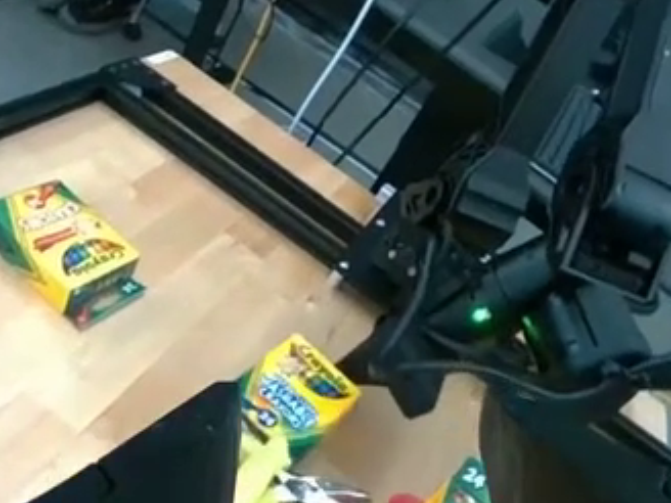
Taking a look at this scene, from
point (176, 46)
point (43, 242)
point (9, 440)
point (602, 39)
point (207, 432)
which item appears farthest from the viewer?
point (176, 46)

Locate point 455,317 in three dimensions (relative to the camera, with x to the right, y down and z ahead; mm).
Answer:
(83, 47, 468)

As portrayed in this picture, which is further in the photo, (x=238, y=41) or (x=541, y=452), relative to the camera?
(x=238, y=41)

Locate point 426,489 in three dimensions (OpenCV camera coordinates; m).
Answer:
(0.072, 0.191, 0.524)

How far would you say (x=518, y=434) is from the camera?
90 mm

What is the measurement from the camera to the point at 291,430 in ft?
1.417

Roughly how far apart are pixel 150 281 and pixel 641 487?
50.7 cm

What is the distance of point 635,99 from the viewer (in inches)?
16.99

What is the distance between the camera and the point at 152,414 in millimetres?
452

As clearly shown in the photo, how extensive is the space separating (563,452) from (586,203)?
0.362m

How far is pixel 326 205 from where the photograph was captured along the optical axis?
71.8 cm

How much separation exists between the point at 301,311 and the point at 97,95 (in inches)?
12.45

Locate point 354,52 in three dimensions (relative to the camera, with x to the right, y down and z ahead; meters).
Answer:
(0.026, -0.287, 0.983)

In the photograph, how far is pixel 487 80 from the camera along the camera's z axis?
0.895m

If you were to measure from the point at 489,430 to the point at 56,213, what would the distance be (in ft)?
1.546

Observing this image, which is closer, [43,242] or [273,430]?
[273,430]

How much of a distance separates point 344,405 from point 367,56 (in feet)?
2.126

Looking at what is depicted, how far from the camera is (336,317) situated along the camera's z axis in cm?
62.6

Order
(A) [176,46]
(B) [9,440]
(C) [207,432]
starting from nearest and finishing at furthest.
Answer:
(C) [207,432] → (B) [9,440] → (A) [176,46]

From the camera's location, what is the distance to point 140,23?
110.67 inches

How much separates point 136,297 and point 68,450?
149 millimetres

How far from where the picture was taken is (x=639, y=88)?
433mm

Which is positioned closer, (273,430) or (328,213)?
(273,430)
